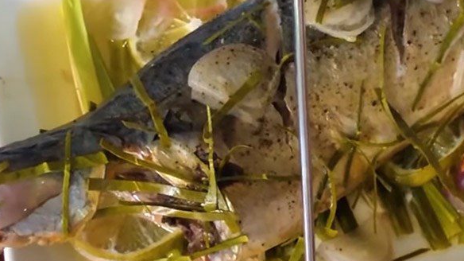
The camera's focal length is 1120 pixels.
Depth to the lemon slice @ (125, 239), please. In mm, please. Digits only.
431
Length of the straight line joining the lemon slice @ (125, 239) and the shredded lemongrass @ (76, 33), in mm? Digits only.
94
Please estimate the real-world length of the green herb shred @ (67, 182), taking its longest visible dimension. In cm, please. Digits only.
3.7
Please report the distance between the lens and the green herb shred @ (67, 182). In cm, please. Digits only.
39.7
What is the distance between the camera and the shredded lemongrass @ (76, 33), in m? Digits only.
0.469
